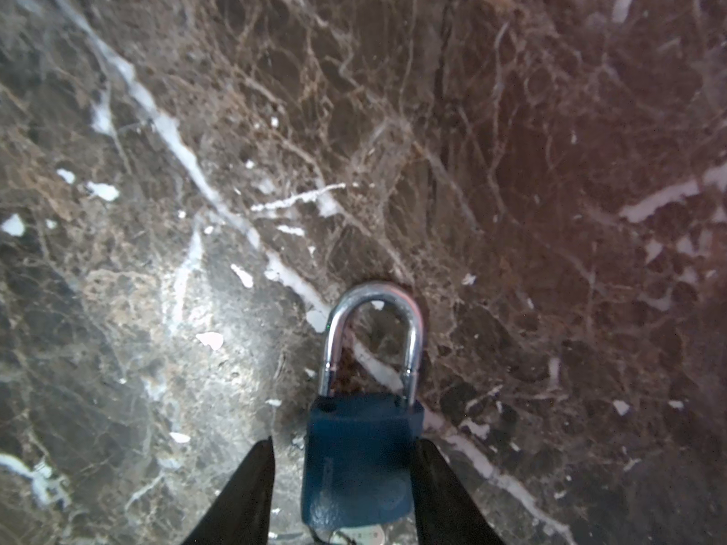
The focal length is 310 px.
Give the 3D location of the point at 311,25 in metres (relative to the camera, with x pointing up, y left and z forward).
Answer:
(0.069, 0.016, 0.092)

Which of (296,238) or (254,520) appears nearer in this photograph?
(254,520)

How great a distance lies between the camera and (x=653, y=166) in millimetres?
107

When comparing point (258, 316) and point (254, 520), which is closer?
point (254, 520)

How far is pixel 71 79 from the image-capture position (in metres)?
0.086

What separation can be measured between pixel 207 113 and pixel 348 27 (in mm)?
49

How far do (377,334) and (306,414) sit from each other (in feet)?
0.118

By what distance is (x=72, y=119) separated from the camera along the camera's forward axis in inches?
3.43

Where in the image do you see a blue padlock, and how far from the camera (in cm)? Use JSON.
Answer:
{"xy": [360, 458], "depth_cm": 9.1}

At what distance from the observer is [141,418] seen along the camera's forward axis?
98mm

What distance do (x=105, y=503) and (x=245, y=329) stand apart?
3.13 inches

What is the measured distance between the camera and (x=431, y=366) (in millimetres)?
106

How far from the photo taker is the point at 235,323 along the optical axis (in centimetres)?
9.8

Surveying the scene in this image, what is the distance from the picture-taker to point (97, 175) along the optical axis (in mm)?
89

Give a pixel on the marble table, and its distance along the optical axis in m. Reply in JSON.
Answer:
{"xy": [143, 236], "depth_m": 0.092}

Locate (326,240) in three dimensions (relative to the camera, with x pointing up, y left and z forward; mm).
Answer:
(10, 12, 99)

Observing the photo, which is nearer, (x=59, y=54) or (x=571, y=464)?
(x=59, y=54)

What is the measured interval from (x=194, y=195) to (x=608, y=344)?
0.146 m

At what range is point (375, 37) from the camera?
0.309 ft
